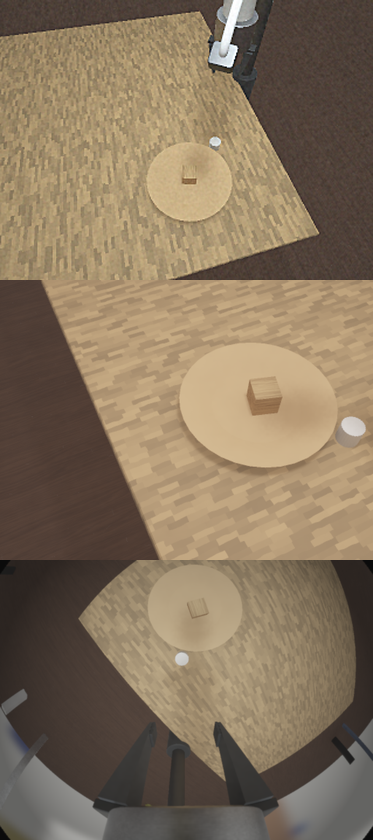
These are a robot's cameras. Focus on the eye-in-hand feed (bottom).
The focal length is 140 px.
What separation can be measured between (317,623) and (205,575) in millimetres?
405

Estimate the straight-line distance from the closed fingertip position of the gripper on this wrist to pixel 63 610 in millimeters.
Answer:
1457

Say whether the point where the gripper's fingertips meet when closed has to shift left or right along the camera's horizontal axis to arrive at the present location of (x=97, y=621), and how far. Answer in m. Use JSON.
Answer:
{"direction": "left", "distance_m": 0.249}

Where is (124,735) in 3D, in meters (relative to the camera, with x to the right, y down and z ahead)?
(-0.638, 0.359, 1.296)

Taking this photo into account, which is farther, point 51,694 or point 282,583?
point 51,694

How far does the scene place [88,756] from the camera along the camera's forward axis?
1.522 m

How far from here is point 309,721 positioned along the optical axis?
464 mm

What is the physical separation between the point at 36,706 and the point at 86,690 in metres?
1.216

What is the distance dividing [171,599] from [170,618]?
2.02 inches

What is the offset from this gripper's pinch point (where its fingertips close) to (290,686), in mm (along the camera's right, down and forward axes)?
(363, -69, 275)

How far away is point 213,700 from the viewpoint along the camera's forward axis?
0.411 m

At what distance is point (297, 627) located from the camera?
0.964ft

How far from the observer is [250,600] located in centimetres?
27.4

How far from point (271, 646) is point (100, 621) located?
48.9 cm

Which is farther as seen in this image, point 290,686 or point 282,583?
point 290,686

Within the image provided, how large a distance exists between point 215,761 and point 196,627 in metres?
0.510

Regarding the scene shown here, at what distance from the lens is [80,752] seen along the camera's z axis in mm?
1504

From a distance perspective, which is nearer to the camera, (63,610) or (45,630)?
(63,610)

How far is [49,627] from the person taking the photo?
0.742 meters

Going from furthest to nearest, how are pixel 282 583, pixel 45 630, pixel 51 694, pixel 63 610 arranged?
pixel 51 694
pixel 45 630
pixel 63 610
pixel 282 583

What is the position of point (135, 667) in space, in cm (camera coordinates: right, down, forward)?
(-14.1, -9.0, 36.3)

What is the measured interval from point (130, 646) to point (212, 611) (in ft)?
0.757

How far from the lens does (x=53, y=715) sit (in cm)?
120.9

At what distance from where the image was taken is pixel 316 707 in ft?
1.408

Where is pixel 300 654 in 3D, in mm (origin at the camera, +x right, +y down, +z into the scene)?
(373, -148, 334)

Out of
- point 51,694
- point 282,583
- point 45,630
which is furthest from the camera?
point 51,694
